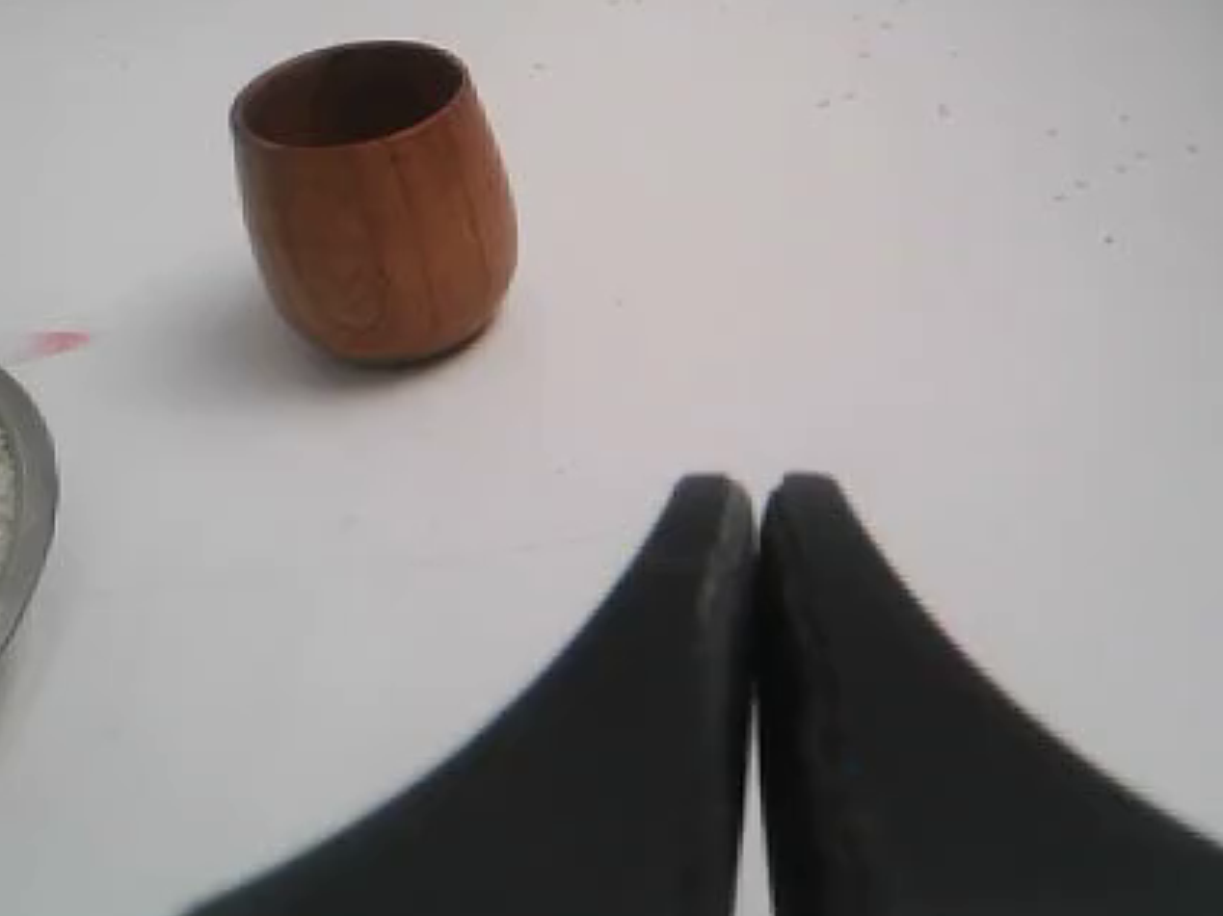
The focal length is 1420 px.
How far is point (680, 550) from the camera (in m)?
0.108
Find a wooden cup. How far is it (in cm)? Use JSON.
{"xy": [380, 223], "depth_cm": 38.0}
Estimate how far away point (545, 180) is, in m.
0.503
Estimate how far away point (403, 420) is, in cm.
39.8
